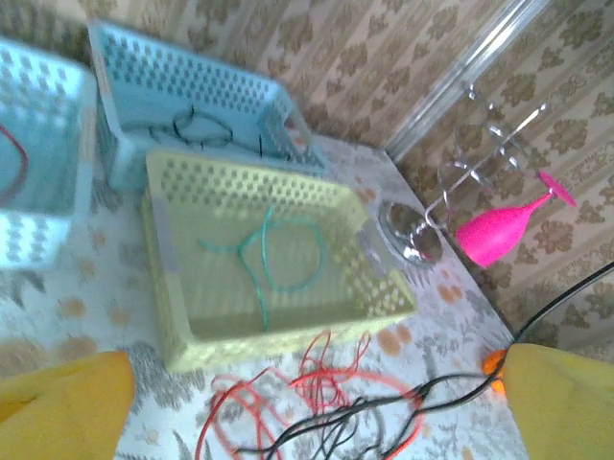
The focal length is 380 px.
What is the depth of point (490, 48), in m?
0.788
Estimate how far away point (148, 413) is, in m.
0.297
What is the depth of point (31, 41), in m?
0.463
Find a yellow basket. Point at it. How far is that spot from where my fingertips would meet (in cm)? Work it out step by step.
Where the fingertips would meet: pixel (317, 367), depth ≈ 9.4 cm
Yellow basket: pixel (199, 198), depth ≈ 44.2 cm
Ahead = object depth − fingertip depth = 44.2 − 9.4 = 34.8 cm
Right of the fingertips ≈ -13.3 cm
Down from the fingertips ≈ -7.2 cm
Distance = √(ahead² + right² + down²) = √(34.8² + (-13.3)² + (-7.2)²) = 37.9 cm
